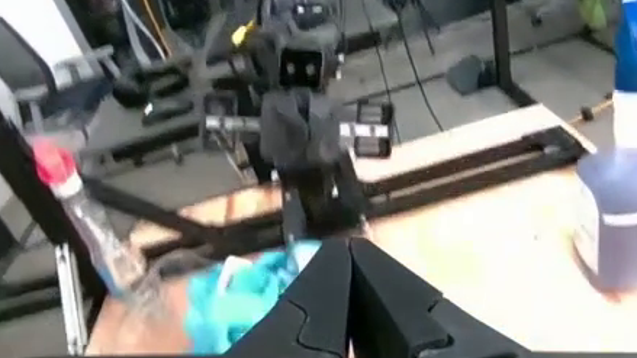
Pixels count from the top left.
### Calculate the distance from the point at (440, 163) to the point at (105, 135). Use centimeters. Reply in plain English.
Straight-line distance, the point at (440, 163) to the point at (105, 135): 81.8 cm.

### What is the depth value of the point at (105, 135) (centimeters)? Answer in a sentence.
In this image, the depth of the point at (105, 135) is roughly 113.4 cm.

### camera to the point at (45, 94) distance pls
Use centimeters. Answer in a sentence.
The range from the camera to the point at (45, 94) is 294.9 cm.

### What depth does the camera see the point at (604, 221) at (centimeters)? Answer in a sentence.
The range from the camera to the point at (604, 221) is 44.8 cm.

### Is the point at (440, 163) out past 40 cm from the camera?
Yes.

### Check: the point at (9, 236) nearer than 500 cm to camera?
Yes.

